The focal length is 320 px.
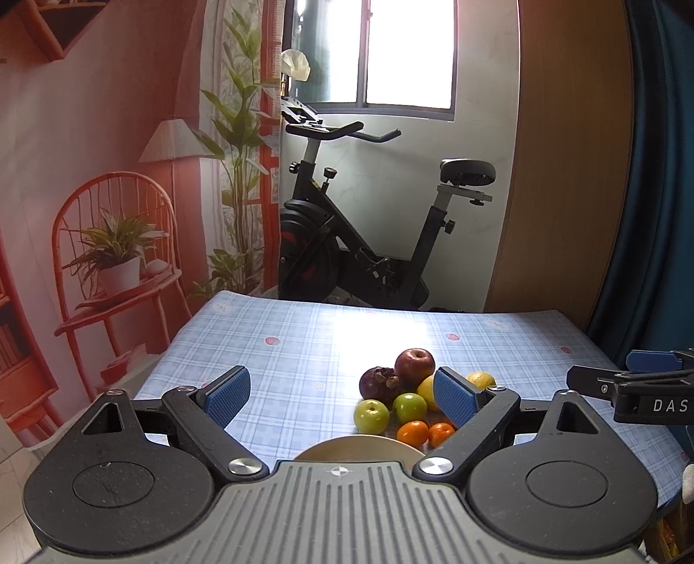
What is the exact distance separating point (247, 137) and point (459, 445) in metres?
1.184

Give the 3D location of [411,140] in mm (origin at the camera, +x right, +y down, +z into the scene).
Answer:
(322, -686, 1305)

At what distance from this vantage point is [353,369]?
1.728 ft

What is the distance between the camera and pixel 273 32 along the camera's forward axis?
928mm

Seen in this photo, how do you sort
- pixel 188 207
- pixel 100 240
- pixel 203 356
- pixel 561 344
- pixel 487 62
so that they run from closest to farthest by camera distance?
pixel 203 356 < pixel 561 344 < pixel 100 240 < pixel 188 207 < pixel 487 62

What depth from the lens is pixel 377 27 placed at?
125.9cm

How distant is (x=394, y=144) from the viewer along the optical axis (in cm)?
135.0

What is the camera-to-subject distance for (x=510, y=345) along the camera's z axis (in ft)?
1.933

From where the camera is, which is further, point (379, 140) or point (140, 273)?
point (379, 140)

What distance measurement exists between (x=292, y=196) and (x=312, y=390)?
3.537 feet

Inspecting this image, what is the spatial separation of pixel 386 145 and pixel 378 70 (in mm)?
467

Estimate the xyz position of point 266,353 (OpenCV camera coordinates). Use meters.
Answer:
(-0.127, 0.103, 0.550)

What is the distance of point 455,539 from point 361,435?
1.153ft

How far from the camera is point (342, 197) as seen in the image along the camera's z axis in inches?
61.48

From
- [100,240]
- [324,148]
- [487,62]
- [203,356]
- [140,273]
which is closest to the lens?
[203,356]

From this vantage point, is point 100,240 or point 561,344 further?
point 100,240

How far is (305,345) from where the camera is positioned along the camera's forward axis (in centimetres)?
57.7

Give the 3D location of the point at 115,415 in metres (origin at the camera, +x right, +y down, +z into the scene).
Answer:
(-0.070, 0.038, 0.079)

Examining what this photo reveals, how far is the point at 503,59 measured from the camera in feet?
3.354

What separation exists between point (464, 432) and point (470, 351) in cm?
55.0

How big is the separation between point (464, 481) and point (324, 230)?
129.0 centimetres

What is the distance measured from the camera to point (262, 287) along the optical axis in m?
1.346

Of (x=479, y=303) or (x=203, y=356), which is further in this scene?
(x=479, y=303)
